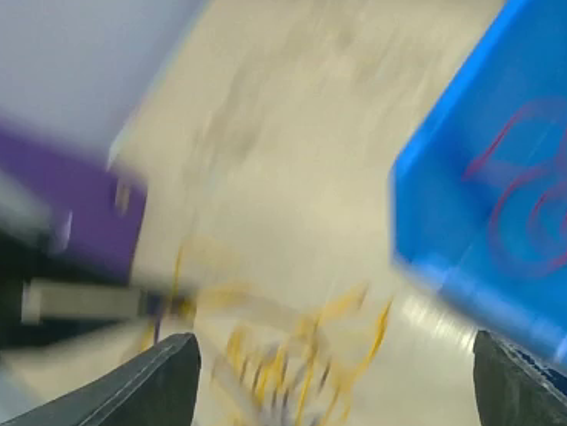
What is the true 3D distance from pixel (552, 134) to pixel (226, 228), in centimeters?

That's roughly 28.4 centimeters.

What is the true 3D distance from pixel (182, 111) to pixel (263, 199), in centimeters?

That's roughly 18.0 centimeters.

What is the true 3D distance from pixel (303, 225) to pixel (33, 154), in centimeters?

That's roughly 24.4 centimeters.

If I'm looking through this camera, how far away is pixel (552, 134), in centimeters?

The camera is 41.4 centimeters from pixel (552, 134).

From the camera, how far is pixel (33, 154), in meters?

Pixel (33, 154) sits about 0.549 meters away.

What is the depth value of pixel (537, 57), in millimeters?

Pixel (537, 57) sits about 375 millimeters away.

